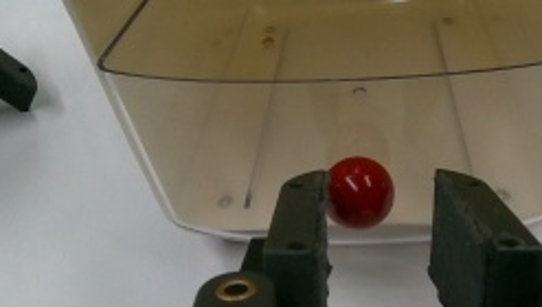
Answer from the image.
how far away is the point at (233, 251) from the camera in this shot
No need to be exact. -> About 17 centimeters from the camera.
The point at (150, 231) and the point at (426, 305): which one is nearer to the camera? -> The point at (426, 305) is nearer.
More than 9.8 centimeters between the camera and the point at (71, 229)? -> yes
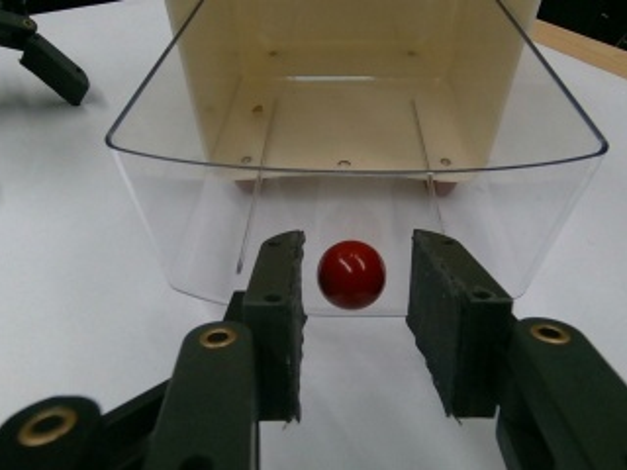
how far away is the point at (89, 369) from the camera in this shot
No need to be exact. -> About 15 centimeters from the camera.
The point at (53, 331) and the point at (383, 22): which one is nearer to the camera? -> The point at (53, 331) is nearer.
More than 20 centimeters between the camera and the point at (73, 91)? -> yes
